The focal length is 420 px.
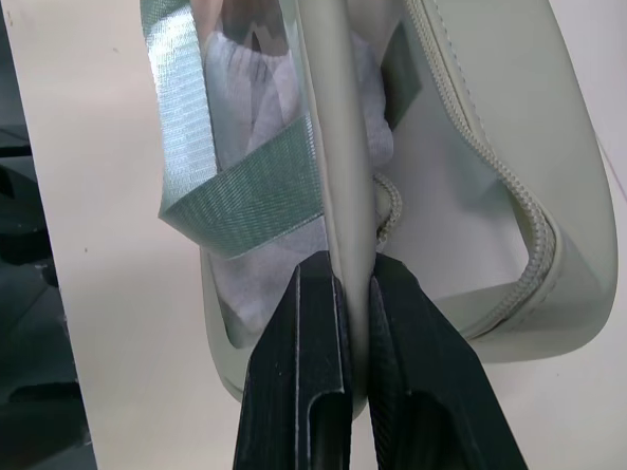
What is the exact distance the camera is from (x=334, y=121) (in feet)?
0.253

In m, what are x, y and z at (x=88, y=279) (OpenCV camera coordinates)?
(-0.117, 0.023, 0.212)

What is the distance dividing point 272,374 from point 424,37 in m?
0.092

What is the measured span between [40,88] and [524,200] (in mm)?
256

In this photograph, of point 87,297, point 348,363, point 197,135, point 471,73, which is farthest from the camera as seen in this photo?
point 87,297

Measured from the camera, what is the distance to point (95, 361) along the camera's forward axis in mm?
204

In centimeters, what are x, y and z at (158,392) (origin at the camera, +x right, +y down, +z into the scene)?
(-7.8, 7.9, 20.6)

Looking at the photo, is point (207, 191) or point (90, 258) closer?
point (207, 191)

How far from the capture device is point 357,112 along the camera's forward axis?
7.9 centimetres

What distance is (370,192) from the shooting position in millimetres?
78

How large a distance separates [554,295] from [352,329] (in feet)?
0.175

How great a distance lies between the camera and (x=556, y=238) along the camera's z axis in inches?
3.75

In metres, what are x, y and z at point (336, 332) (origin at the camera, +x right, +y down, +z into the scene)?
(0.004, 0.015, 0.065)

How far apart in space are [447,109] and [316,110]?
4.4cm

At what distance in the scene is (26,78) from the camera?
0.230 m

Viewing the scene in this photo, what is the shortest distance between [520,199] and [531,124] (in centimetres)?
2.5

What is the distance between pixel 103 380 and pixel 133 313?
35 millimetres

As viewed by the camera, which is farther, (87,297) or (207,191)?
(87,297)

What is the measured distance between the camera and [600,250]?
104mm

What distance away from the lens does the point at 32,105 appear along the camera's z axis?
0.227 metres

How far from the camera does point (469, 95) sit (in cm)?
10.6

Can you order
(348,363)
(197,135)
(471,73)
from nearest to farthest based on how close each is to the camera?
(348,363) → (471,73) → (197,135)

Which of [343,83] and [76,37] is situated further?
[76,37]
